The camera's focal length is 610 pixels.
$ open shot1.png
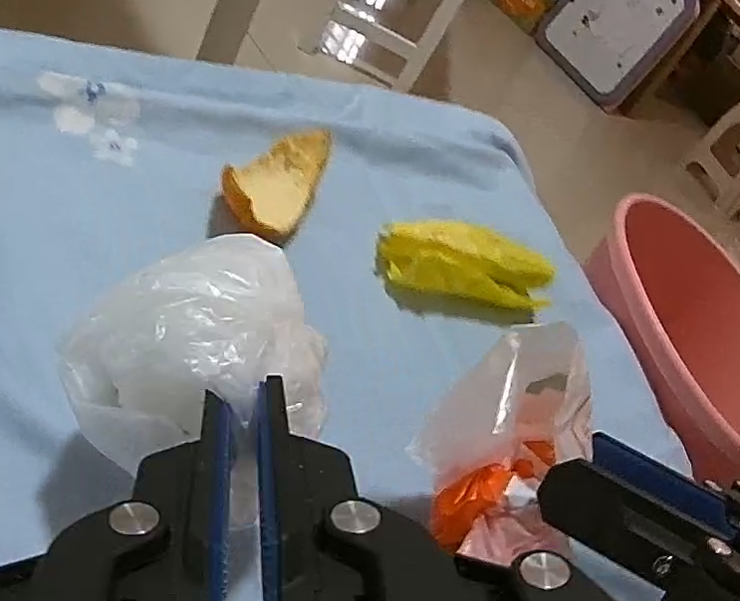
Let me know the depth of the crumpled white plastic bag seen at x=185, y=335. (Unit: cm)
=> About 12.9 centimetres.
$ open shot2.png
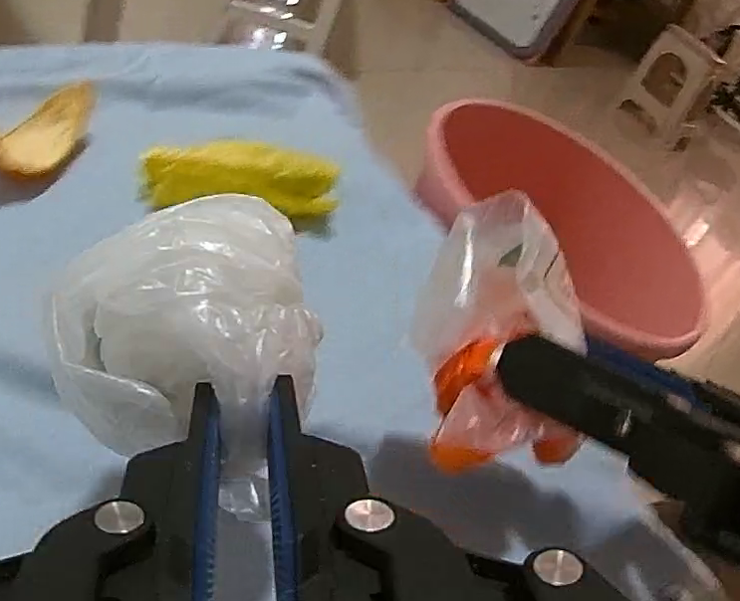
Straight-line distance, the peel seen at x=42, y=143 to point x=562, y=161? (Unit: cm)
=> About 37.7 centimetres.
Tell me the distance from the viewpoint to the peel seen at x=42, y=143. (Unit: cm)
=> About 25.7 centimetres.
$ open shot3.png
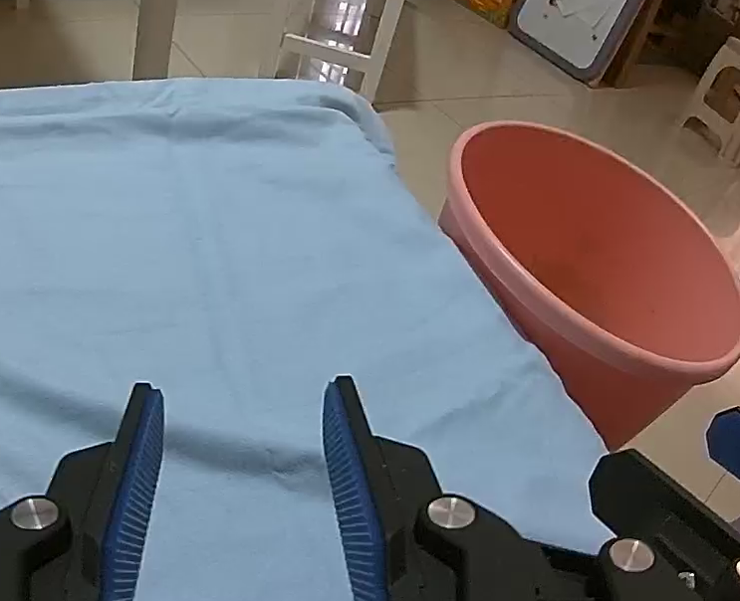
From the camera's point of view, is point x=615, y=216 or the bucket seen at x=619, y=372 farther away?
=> Point x=615, y=216.
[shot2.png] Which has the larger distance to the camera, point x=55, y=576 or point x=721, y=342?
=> Point x=721, y=342.
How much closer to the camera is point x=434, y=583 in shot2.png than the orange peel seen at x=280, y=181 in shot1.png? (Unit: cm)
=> 20.3 centimetres.
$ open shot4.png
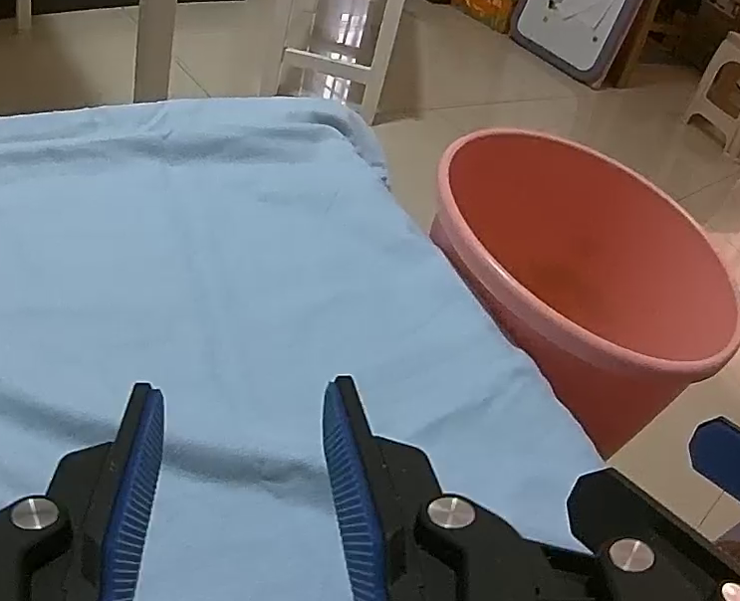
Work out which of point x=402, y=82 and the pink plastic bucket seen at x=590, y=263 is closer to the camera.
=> The pink plastic bucket seen at x=590, y=263.
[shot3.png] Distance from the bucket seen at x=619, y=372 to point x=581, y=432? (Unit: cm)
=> About 4.1 centimetres.
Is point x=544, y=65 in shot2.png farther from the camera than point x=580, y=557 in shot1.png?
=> Yes.
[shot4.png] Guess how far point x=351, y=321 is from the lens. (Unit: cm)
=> About 29.2 centimetres.
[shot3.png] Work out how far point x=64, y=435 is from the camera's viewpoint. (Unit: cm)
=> About 19.3 centimetres.
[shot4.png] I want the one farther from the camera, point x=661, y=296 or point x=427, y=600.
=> Point x=661, y=296.
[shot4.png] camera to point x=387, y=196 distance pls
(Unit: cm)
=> About 37.2 centimetres.
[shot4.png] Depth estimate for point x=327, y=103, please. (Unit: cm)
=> About 42.5 centimetres.
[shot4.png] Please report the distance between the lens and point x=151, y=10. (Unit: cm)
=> About 71.1 centimetres.
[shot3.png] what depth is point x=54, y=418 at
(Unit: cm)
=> About 19.5 centimetres.
